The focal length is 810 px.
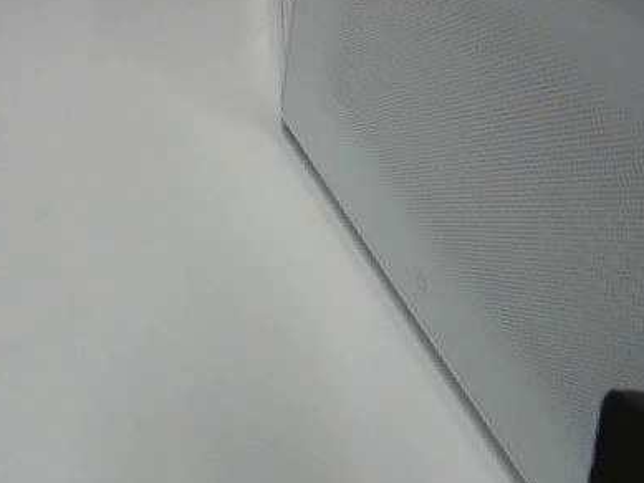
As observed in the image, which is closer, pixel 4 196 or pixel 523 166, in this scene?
pixel 523 166

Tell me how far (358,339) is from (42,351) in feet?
0.503

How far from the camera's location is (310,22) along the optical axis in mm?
443

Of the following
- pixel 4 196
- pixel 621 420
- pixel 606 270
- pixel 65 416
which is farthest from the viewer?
pixel 4 196

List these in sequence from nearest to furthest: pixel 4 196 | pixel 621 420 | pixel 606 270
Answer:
pixel 621 420, pixel 606 270, pixel 4 196

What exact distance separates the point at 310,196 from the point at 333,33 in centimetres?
9.6

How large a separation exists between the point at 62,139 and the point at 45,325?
0.458 ft

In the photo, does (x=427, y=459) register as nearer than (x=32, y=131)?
Yes

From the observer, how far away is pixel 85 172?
1.531 ft

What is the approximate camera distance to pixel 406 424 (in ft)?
1.246

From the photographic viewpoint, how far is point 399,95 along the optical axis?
0.379 meters

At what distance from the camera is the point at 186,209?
457 millimetres

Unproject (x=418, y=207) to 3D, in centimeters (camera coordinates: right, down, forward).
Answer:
(4.5, -1.6, 39.0)

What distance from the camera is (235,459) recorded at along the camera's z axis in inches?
14.06

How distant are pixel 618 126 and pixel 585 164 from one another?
21mm

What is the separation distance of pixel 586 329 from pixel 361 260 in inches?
6.40

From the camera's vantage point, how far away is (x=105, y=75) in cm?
53.0

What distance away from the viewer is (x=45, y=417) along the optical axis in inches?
14.11

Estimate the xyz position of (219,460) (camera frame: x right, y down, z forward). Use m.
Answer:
(-0.045, 0.096, 0.355)

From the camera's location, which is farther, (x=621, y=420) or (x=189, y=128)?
(x=189, y=128)

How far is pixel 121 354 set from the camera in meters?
0.386

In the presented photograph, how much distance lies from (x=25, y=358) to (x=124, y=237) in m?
0.088

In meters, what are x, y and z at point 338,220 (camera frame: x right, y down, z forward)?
(0.009, -0.012, 0.466)
